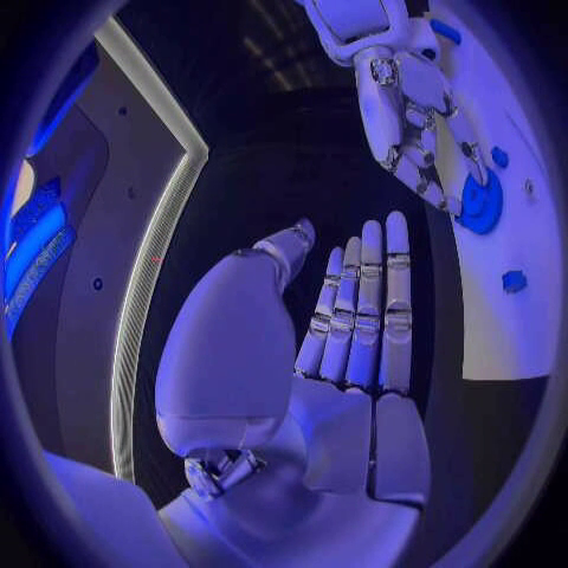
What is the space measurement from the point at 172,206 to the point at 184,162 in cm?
35.0

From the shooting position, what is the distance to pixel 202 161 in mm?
1216

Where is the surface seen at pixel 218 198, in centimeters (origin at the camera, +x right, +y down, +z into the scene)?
(-47.1, -48.3, 97.6)

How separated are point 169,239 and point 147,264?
241 mm

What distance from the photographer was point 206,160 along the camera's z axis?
1.25m

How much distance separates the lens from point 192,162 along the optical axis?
3.722ft

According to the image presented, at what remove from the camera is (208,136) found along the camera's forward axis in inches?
46.66

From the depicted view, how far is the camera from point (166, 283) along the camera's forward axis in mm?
945

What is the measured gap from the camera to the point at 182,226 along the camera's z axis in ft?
3.44

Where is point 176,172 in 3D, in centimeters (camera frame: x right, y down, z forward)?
(-93.4, -77.5, 103.7)

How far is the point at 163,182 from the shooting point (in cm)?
96.5

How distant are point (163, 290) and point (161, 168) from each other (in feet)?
2.63

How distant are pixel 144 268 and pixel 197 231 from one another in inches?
19.33

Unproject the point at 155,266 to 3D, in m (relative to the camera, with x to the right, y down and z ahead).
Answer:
(-1.007, -0.118, 0.980)

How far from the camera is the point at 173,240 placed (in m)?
1.05

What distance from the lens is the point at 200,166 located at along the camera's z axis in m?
1.21
